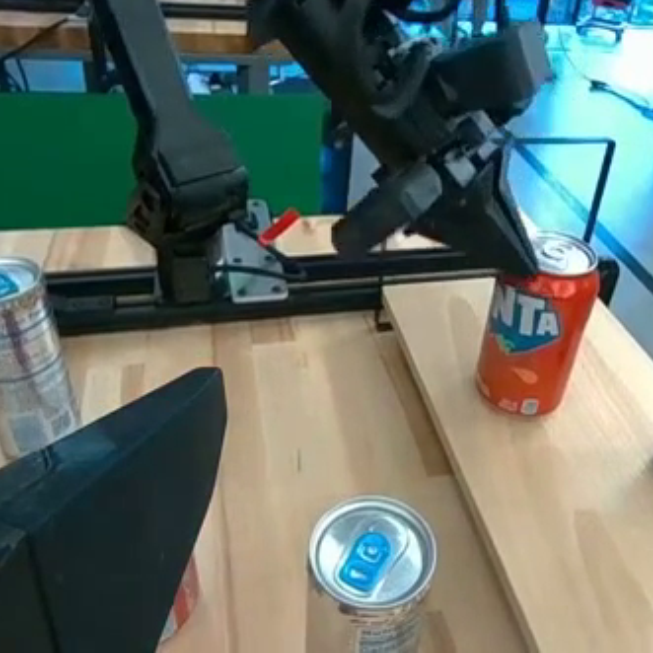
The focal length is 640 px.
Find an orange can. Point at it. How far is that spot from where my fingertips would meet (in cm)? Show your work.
Where the fingertips would meet: at (468, 401), depth ≈ 10.9 cm
Orange can: at (543, 304), depth ≈ 40.1 cm
Ahead = object depth - fingertip depth = 40.1 - 10.9 = 29.2 cm
Right of the fingertips ≈ 7.5 cm
Down from the fingertips ≈ -1.1 cm
Total distance = sqrt(ahead^2 + right^2 + down^2) = sqrt(29.2^2 + 7.5^2 + (-1.1)^2) = 30.2 cm
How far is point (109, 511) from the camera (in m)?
0.071
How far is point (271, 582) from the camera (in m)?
0.384
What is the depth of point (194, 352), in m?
0.547
